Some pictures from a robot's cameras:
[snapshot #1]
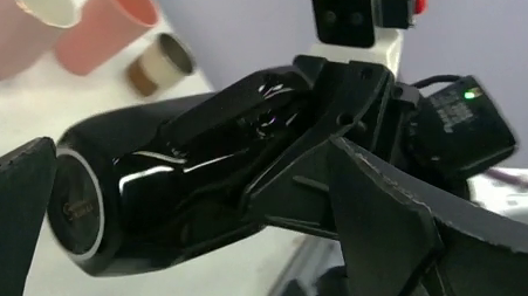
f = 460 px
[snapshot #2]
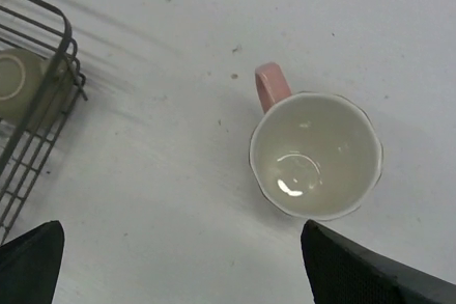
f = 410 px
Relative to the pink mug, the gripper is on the left.
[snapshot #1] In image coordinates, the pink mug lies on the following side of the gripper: left.
